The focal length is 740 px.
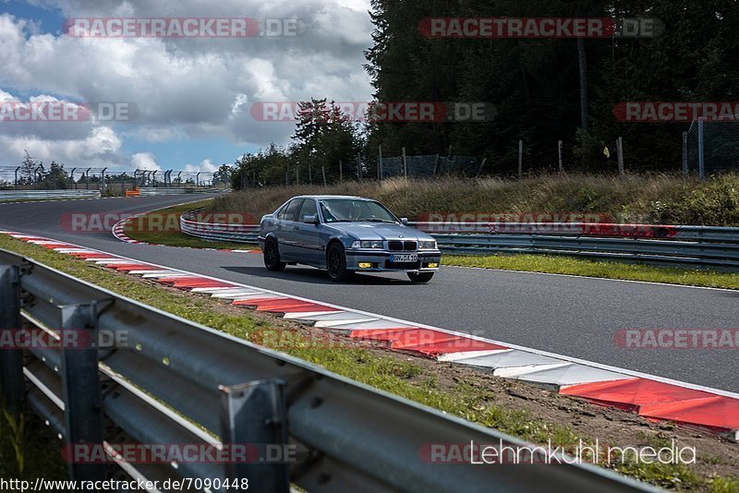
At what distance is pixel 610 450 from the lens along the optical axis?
4.10m

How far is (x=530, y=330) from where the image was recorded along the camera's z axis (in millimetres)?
7918

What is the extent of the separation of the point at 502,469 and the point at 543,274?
42.0ft

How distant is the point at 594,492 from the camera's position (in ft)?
4.53

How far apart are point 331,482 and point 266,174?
4728 cm

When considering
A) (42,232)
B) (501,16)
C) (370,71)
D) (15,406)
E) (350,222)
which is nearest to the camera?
(15,406)

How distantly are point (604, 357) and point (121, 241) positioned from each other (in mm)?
26170

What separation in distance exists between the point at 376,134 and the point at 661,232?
117 ft

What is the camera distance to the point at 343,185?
111ft

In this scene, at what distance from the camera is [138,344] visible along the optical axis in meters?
3.08

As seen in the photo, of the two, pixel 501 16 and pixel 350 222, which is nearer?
pixel 350 222

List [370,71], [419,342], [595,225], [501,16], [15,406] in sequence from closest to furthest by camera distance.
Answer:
[15,406] → [419,342] → [595,225] → [501,16] → [370,71]

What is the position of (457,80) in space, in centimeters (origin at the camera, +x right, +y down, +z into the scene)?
(520, -978, 4375)

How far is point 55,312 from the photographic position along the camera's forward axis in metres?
4.37

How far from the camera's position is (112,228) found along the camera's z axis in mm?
38312

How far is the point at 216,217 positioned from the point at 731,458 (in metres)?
37.8

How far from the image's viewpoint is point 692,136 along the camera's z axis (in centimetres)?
1998

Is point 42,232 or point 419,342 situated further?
point 42,232

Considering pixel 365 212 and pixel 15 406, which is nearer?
pixel 15 406

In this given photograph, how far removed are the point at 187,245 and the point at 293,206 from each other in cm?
1521

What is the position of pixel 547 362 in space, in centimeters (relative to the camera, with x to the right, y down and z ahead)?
(153, 99, 636)

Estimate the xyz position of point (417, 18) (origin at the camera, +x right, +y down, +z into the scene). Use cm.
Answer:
(315, -1506, 4903)

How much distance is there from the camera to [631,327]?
7.97 meters
